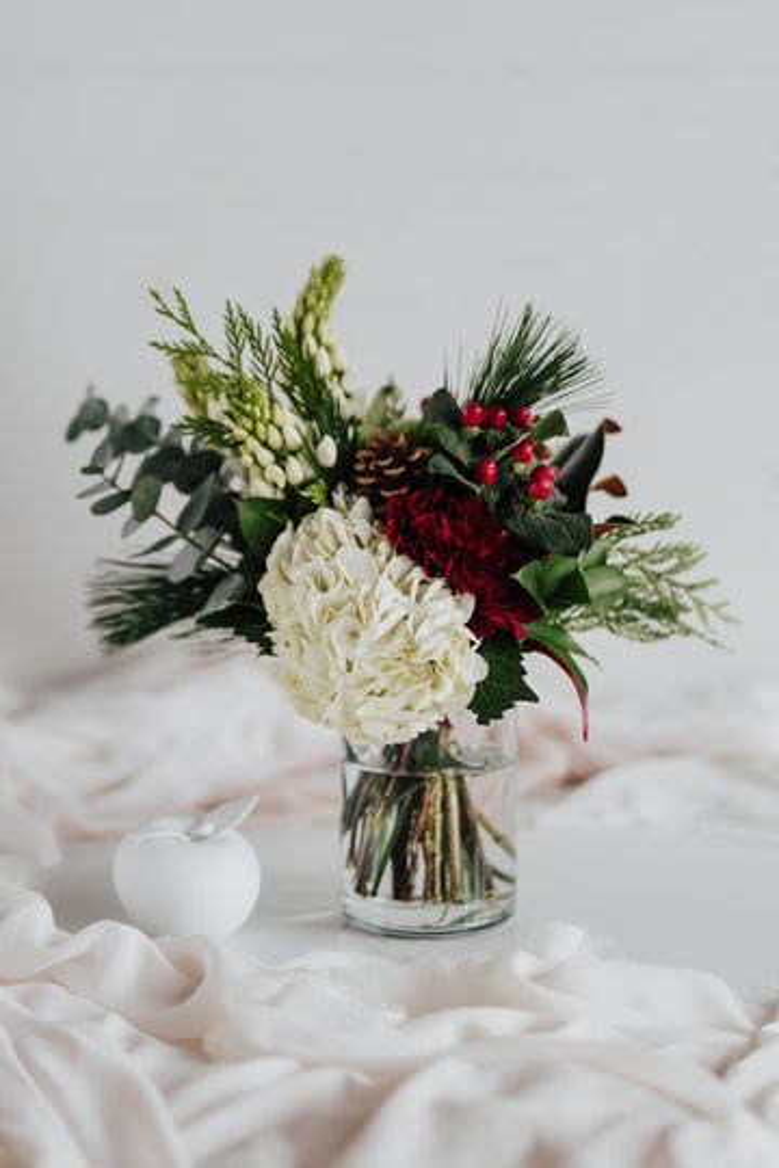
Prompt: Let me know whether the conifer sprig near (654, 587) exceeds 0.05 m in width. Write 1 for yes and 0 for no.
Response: 1

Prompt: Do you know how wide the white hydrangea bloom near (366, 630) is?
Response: Approx. 0.13 m.

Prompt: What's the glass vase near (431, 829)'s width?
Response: Approx. 0.11 m.

